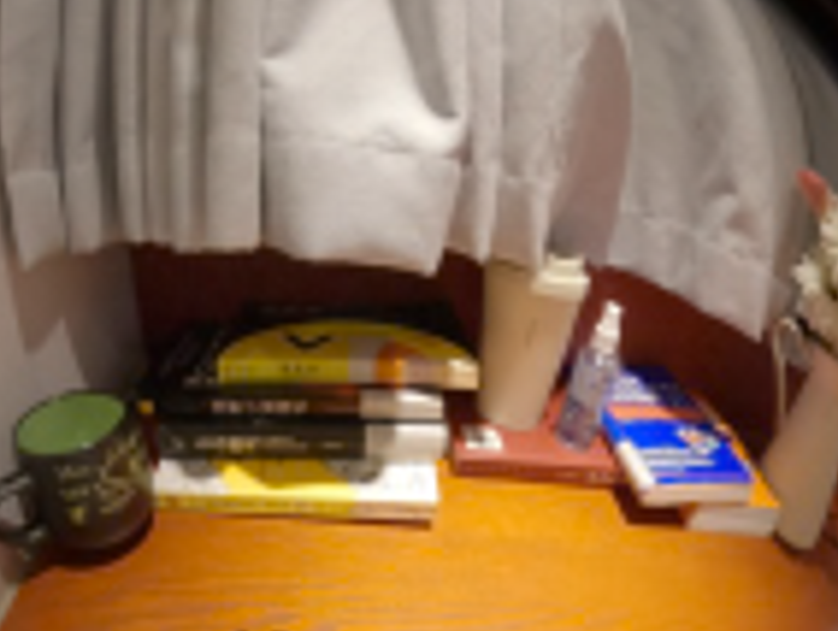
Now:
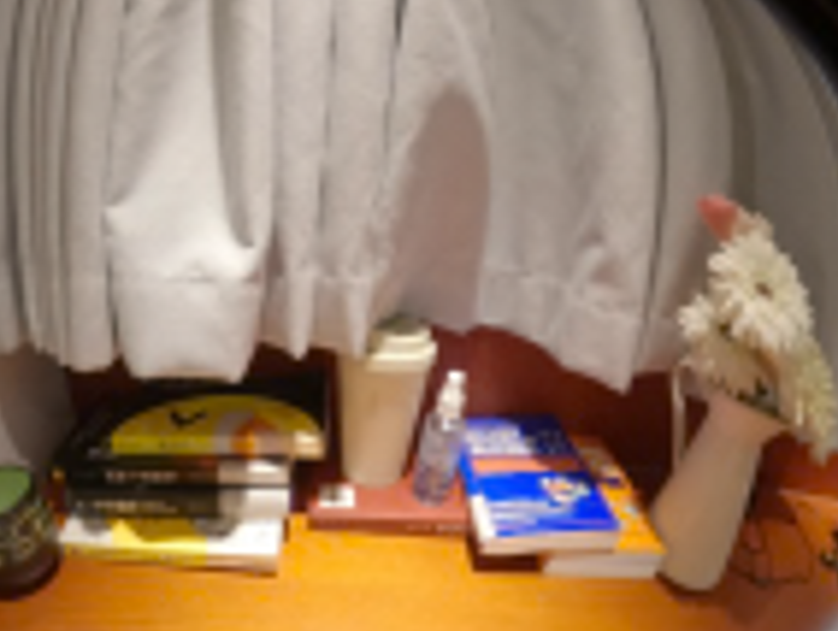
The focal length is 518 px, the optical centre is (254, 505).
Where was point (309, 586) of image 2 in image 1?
[472, 541]
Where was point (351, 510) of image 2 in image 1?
[500, 453]
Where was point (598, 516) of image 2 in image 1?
[733, 468]
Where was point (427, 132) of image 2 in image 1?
[591, 56]
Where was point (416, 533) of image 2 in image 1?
[564, 482]
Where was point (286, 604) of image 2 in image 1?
[452, 562]
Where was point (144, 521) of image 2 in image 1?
[264, 464]
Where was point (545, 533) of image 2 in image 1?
[697, 483]
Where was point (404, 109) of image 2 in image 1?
[570, 29]
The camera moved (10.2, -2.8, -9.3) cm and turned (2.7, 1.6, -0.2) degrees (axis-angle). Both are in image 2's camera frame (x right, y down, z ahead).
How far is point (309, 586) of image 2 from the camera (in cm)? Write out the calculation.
Match in image 1: (472, 541)
Lens distortion: too large to triangulate
Depth by eye ≈ 45.2 cm
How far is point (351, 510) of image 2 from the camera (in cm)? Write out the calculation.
Match in image 1: (500, 453)
Lens distortion: too large to triangulate
Depth by eye ≈ 49.6 cm
